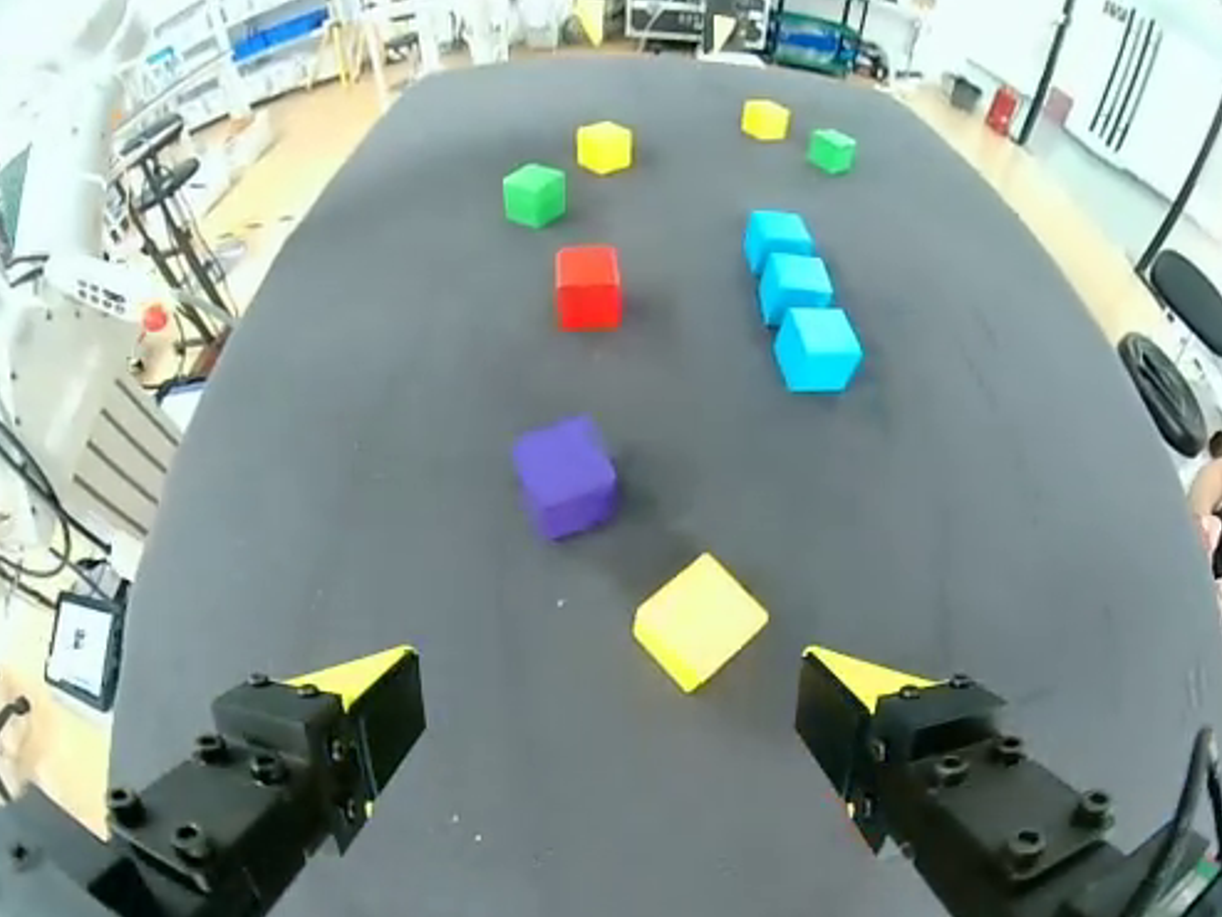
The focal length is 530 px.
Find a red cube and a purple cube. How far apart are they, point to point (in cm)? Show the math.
Red cube: pixel (586, 286), depth ≈ 23.4 cm
Purple cube: pixel (566, 474), depth ≈ 18.0 cm
Gap across the image ≈ 8.8 cm
Depth gap = 23.4 − 18.0 = 5.4 cm
Total distance = √(gap across the image² + depth gap²) = √(8.8² + 5.4²) = 10.3 cm
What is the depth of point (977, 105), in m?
2.819
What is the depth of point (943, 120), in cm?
255.9
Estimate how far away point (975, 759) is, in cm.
5.3
